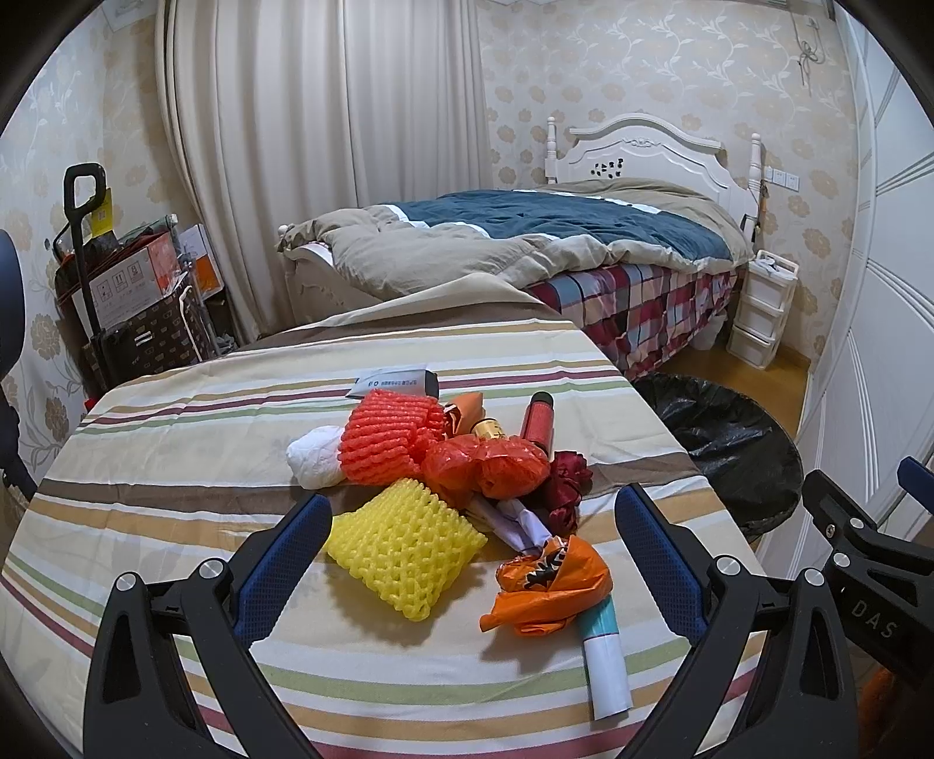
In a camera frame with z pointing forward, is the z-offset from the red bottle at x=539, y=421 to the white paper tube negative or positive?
negative
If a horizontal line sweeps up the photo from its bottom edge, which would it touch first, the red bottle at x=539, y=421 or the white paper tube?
the white paper tube
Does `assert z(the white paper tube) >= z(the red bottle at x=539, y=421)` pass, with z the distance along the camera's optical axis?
no
